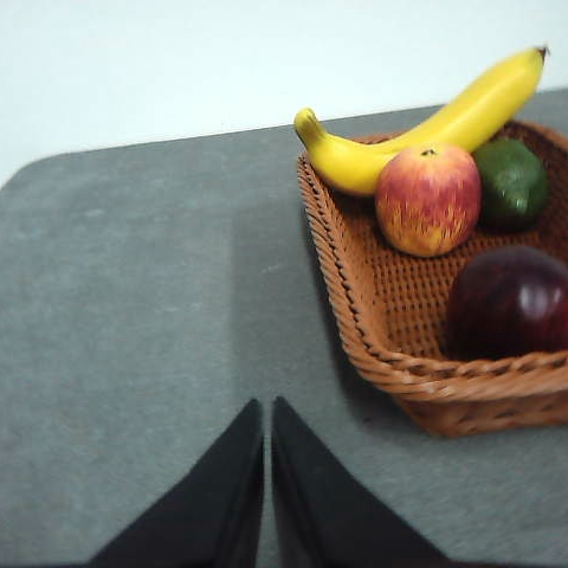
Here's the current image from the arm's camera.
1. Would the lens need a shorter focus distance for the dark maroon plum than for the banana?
yes
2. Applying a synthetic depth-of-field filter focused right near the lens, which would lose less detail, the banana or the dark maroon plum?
the dark maroon plum
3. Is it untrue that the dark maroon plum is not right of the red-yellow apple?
yes
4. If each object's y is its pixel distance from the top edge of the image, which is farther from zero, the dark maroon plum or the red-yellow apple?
the dark maroon plum
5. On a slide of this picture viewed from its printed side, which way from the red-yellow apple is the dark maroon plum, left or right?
right
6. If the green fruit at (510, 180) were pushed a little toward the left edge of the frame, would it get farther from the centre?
no
